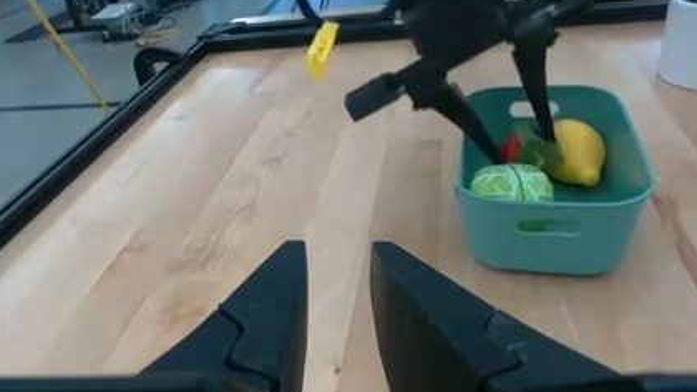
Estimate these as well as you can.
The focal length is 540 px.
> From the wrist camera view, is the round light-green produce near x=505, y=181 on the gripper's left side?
no
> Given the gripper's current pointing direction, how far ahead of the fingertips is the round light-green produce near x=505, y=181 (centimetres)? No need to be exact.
About 22 cm, forward only.
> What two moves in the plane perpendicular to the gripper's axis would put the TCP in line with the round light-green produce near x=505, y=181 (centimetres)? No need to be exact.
It's 12 cm to the right and 6 cm down in the gripper's frame.
